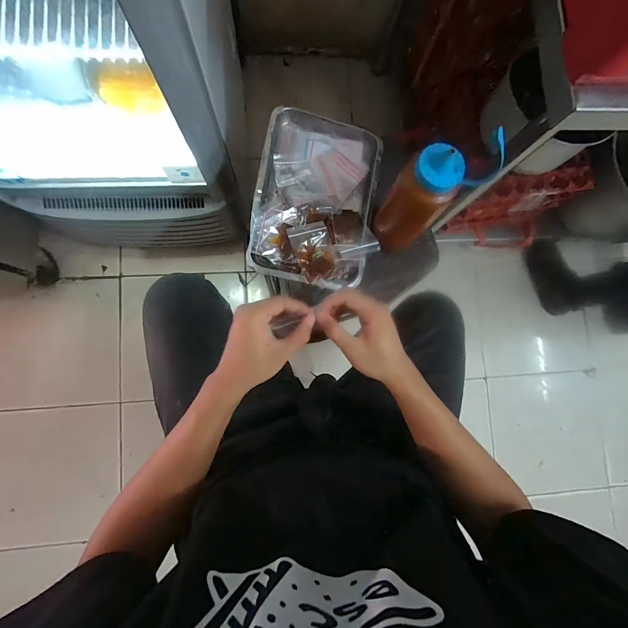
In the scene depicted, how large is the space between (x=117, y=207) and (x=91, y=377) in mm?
535

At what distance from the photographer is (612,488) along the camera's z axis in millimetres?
1132

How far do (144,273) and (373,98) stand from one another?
980 millimetres

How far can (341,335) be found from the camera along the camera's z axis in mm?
397

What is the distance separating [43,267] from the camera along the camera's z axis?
3.151 feet

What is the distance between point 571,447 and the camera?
3.823 ft

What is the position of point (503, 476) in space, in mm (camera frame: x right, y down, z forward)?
(229, 196, 406)

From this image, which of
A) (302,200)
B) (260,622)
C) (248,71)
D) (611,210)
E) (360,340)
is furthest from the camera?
(248,71)

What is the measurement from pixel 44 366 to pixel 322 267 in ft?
3.364

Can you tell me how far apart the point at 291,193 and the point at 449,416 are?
43.3 centimetres

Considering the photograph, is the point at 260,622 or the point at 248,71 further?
the point at 248,71

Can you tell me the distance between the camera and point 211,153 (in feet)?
2.075

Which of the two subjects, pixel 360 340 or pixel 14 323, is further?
pixel 14 323

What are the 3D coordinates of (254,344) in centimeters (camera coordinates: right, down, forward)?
(-6.7, 3.4, 38.1)

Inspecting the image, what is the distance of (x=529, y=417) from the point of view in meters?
1.180

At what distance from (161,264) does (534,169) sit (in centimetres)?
108.1

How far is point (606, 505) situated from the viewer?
112.2 centimetres

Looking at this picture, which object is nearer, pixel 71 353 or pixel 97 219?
pixel 97 219

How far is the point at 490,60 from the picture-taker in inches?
28.83

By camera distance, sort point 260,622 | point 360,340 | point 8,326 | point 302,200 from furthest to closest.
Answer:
point 8,326, point 302,200, point 360,340, point 260,622

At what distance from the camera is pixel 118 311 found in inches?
41.84

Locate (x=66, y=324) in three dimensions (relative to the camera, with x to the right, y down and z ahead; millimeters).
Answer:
(-790, 35, 1073)

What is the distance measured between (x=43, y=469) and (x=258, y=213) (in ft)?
3.535
